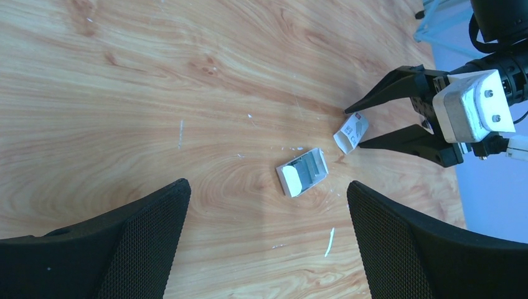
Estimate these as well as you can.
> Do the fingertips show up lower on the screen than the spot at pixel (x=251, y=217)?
No
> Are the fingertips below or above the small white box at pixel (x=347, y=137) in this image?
Below
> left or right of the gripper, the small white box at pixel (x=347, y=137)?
Right
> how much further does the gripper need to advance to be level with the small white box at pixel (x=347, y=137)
14.8 centimeters
